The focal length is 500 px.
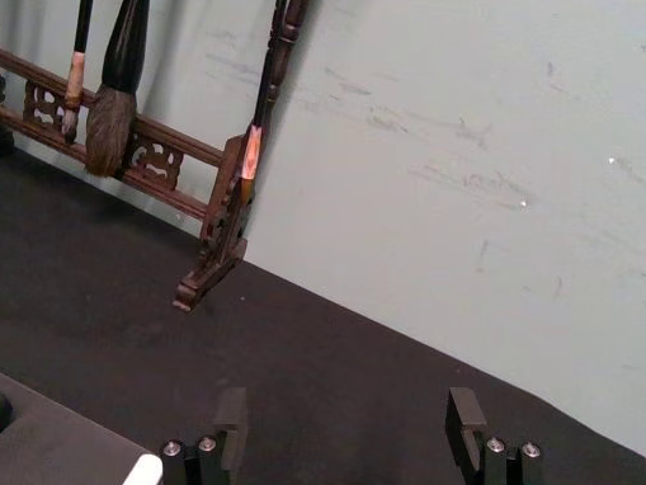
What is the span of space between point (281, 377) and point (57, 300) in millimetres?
156

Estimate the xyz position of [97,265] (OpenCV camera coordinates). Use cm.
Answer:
(-16.8, 1.8, 37.1)

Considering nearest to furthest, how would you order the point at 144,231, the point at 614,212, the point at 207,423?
1. the point at 207,423
2. the point at 614,212
3. the point at 144,231

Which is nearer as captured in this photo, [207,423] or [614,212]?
[207,423]

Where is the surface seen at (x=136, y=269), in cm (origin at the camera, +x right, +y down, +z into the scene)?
(-14.3, 2.1, 38.4)

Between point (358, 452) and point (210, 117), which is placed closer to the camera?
point (358, 452)

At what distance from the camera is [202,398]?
0.299 meters

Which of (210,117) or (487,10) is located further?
(210,117)

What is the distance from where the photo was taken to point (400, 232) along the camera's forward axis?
0.401m

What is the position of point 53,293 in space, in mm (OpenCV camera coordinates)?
(-179, 34, 331)

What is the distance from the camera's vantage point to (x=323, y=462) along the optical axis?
288mm

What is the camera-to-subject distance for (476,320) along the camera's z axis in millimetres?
406

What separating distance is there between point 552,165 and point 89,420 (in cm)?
33.3

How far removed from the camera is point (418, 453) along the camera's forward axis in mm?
318

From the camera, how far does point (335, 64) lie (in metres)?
0.372

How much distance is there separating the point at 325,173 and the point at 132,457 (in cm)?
24.5

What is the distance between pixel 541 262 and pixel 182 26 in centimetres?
33.4

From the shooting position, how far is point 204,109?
41.4 cm

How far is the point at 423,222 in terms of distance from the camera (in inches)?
15.46

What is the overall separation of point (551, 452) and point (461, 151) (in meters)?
0.229

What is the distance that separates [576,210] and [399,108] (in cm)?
14.7

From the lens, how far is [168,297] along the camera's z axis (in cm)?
36.9

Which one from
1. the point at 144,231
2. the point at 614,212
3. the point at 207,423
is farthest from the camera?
the point at 144,231
